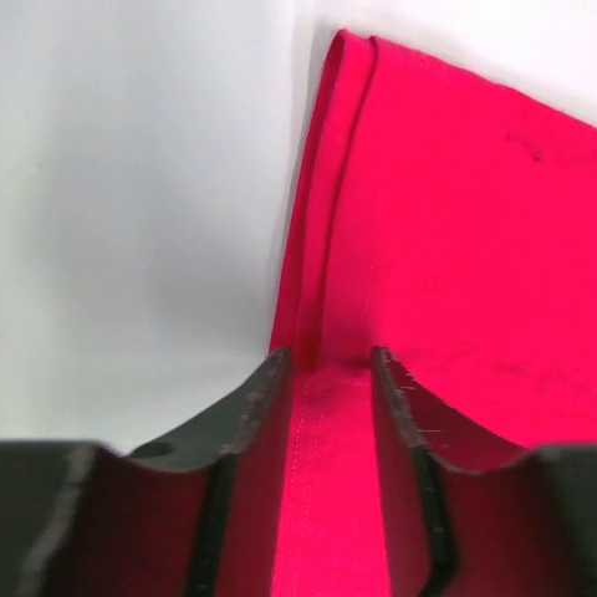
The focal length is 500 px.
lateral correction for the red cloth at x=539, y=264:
8 cm to the right.
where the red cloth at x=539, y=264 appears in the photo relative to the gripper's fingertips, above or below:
Above.
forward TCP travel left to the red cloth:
4 cm.
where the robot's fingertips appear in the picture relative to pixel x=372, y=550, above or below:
Above.
